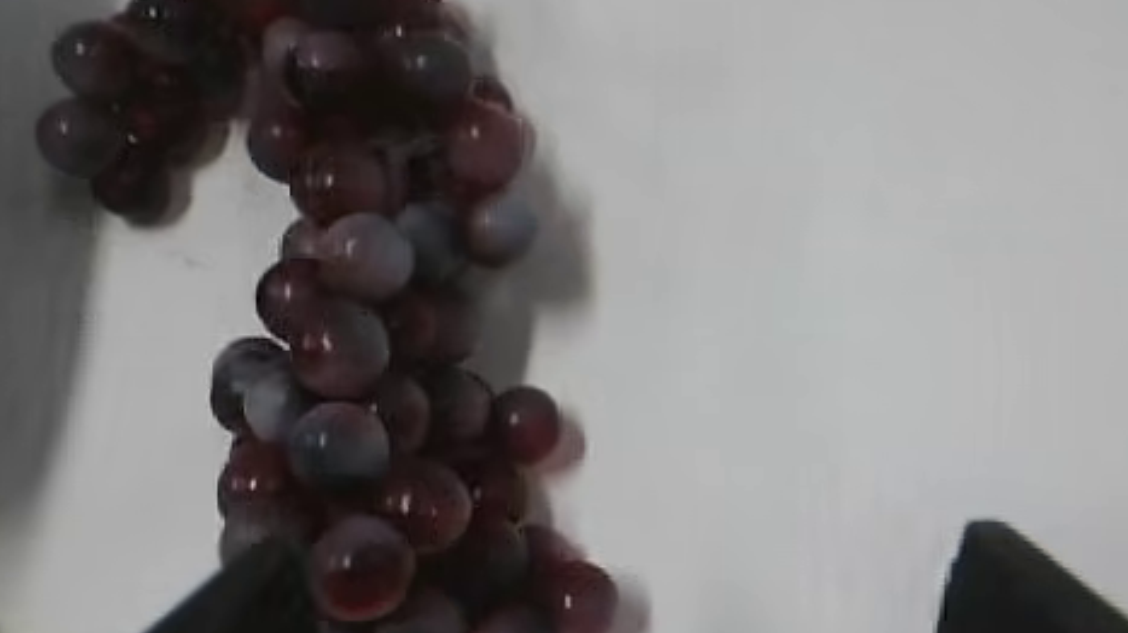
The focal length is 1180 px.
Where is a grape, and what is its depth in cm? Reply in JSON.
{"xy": [361, 559], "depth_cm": 21.8}
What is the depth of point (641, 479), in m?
0.284
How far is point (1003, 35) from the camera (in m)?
0.302
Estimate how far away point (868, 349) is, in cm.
28.6
